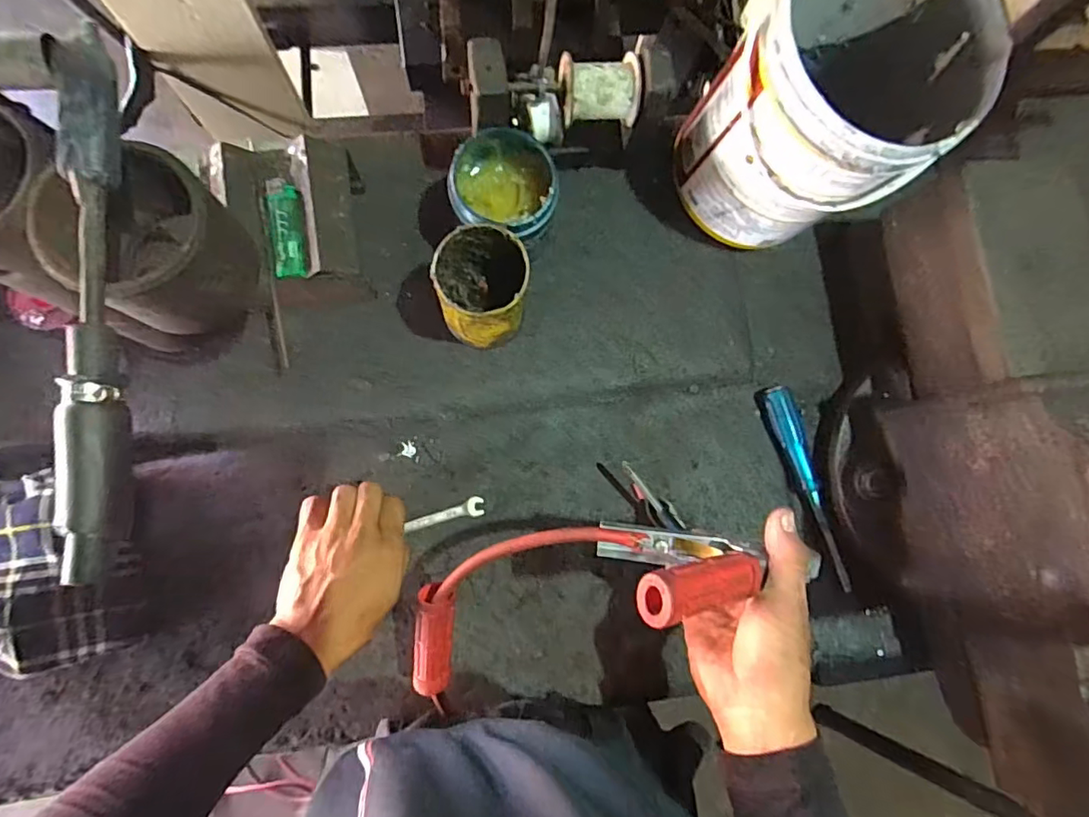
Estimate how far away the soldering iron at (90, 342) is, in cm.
28.1
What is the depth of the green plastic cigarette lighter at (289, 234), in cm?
44.6
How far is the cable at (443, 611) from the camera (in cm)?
43.0
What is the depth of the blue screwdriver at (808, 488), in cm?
53.4
